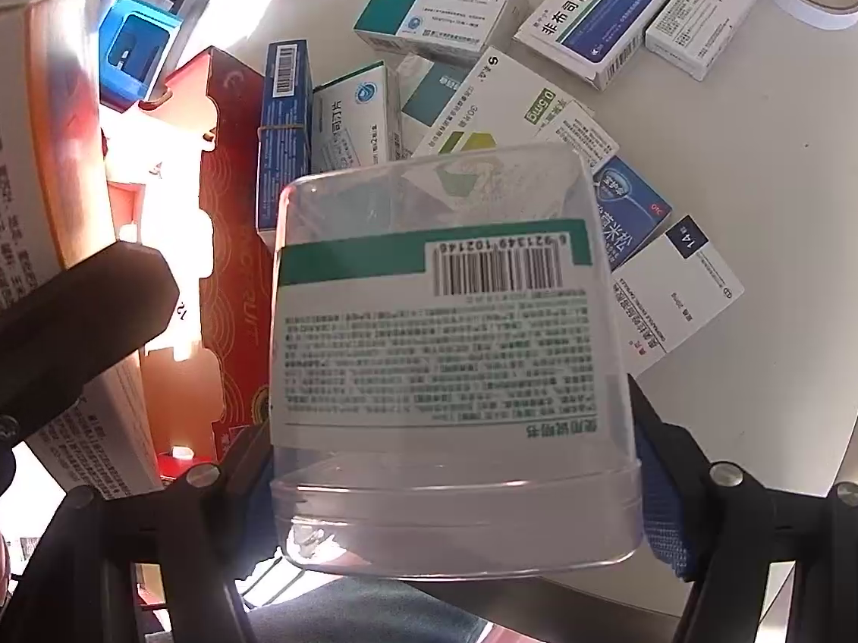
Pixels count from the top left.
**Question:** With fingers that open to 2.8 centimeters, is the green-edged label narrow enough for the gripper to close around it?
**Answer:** no

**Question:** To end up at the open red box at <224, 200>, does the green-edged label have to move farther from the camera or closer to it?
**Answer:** farther

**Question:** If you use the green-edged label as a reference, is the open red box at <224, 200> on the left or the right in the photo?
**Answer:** left

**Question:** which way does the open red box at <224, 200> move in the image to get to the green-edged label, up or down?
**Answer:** down

